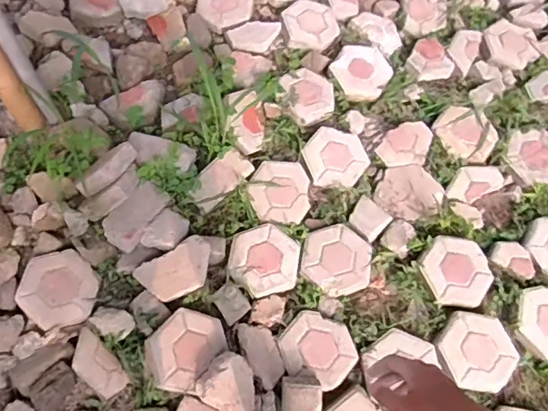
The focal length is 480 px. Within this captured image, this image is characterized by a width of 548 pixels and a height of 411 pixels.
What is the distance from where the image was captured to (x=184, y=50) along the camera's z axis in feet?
5.323

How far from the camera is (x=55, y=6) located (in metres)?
1.679

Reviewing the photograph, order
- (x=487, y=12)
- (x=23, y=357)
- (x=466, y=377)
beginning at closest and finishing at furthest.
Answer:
(x=23, y=357) → (x=466, y=377) → (x=487, y=12)

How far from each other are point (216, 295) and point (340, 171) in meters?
0.543

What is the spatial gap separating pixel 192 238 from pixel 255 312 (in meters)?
0.271

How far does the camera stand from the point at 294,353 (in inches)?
51.09

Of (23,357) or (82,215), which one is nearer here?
(23,357)

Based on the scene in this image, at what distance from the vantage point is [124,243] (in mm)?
1322

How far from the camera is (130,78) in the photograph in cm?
155.0

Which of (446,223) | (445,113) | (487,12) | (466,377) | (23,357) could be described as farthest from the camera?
(487,12)

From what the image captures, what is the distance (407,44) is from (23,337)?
5.056 ft

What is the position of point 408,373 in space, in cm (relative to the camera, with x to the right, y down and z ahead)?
(15.9, 19.9, 58.5)

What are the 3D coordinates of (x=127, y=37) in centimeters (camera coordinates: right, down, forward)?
(-52.8, -60.7, 169.1)

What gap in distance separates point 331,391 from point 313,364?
9.5 cm

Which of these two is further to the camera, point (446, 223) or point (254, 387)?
point (446, 223)

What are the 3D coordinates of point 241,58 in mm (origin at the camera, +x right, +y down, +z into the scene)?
(-117, -512, 1662)

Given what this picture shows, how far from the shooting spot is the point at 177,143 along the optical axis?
1.465 meters

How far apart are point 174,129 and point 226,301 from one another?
1.802 ft

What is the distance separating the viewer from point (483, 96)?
165.4cm

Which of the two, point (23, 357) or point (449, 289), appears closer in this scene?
point (23, 357)

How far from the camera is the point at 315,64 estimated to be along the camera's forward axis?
1.652 meters

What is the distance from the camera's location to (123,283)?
1.331 metres

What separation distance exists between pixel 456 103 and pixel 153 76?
3.339 feet
